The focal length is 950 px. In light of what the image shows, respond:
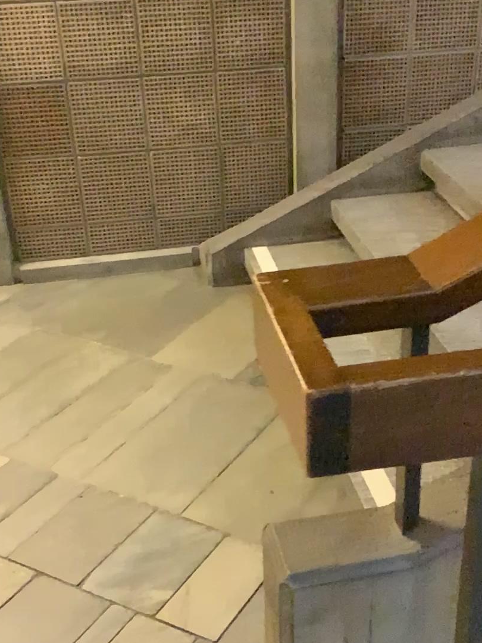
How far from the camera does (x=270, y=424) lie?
8.40 feet

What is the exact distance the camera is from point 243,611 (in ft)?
6.48

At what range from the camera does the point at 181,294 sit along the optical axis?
3.38 m

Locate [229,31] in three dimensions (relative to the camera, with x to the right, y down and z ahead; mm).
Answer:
(-35, -986, 3262)

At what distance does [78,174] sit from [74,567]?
167cm

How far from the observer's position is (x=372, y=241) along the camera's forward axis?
3.10 m

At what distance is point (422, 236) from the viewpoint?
3024 millimetres

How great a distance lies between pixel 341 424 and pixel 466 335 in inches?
56.5

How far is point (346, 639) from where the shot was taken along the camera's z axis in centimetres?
141

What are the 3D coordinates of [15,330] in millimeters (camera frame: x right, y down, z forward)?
(-746, 31, 3186)

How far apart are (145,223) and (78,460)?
1.25 metres

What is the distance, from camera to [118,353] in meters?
3.01

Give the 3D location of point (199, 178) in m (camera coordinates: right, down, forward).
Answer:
(-0.15, -0.52, 3.47)

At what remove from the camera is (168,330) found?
3137 mm

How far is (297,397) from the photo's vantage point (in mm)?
1022
